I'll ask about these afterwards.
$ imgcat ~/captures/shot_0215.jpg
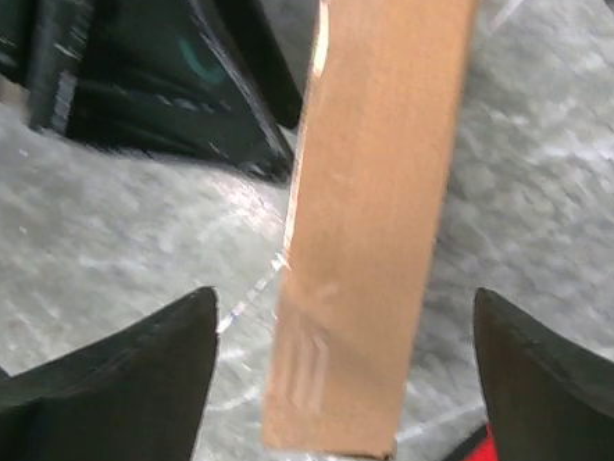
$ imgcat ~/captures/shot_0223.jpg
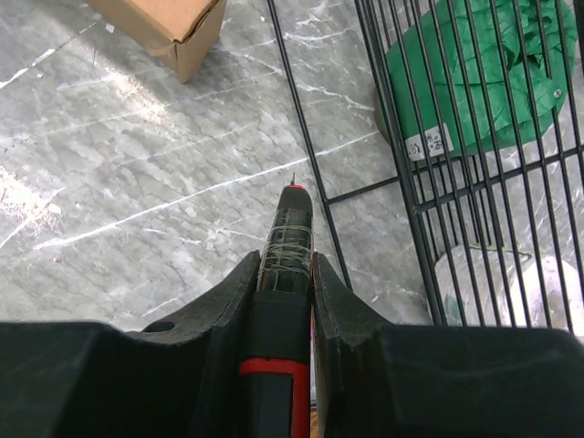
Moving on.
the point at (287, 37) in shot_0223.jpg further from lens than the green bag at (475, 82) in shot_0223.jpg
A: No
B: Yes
B

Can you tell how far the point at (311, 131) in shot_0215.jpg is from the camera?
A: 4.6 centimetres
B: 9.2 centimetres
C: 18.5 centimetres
C

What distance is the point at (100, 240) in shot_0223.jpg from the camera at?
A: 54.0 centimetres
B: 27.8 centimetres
B

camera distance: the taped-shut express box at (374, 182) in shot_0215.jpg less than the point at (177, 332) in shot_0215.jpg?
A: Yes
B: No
B

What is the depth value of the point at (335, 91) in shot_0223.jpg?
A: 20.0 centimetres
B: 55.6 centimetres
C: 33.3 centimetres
C

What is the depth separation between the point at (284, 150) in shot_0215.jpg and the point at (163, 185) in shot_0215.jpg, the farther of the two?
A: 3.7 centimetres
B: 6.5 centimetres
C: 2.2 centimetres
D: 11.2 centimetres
D

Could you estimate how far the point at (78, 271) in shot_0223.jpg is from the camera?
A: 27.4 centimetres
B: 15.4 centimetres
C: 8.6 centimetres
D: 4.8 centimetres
A

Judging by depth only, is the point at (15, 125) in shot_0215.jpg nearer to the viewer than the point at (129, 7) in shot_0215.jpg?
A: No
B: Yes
A

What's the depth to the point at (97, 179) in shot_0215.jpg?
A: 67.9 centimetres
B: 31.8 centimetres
B

